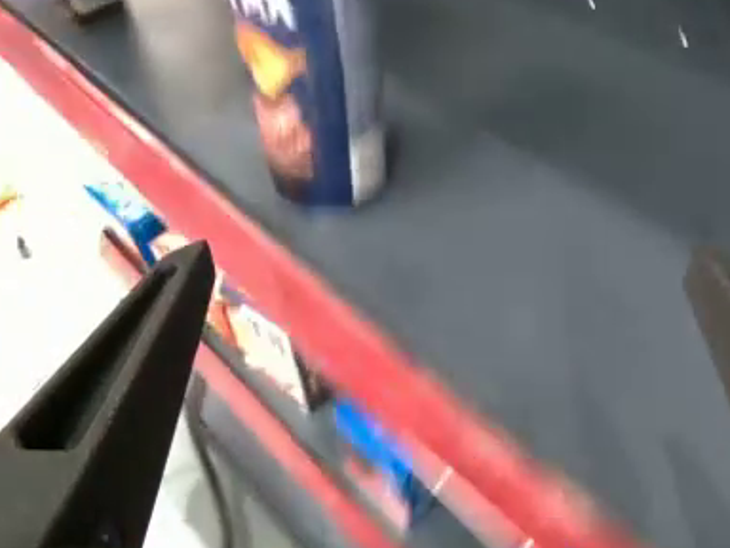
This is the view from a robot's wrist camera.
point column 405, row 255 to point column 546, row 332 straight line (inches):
3
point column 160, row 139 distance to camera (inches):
16
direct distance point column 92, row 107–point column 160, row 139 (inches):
3
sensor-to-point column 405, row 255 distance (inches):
13
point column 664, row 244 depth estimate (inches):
13
